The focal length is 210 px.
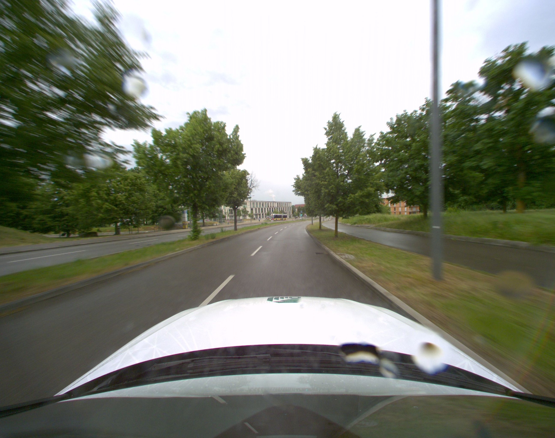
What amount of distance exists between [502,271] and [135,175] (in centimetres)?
2994

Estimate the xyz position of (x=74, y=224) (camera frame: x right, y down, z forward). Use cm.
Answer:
(-2537, 85, 2546)

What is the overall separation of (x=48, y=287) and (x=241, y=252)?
5.88 meters

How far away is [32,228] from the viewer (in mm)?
24385

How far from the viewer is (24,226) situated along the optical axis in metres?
26.7

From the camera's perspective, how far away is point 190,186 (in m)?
13.0

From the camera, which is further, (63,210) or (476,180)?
(63,210)

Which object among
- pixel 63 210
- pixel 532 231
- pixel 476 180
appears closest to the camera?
pixel 532 231

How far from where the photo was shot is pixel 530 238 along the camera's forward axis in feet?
23.5

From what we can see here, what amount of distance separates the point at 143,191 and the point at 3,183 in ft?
78.5

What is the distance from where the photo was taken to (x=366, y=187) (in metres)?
11.2

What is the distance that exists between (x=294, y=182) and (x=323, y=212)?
11.3 m

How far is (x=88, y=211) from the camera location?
68.6 feet

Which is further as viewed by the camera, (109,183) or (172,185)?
(172,185)

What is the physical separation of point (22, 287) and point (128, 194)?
22669mm

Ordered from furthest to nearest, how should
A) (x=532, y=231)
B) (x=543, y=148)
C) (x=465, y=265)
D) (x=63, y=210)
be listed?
1. (x=63, y=210)
2. (x=543, y=148)
3. (x=532, y=231)
4. (x=465, y=265)

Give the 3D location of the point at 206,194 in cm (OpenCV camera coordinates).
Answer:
(-560, -174, 1542)

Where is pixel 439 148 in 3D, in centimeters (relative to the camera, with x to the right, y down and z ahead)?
(323, -140, 424)

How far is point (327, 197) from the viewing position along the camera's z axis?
484 inches

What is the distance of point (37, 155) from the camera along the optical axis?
4.41 m

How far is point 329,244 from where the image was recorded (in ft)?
36.0

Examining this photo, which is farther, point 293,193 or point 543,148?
point 293,193

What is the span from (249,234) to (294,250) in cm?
1060
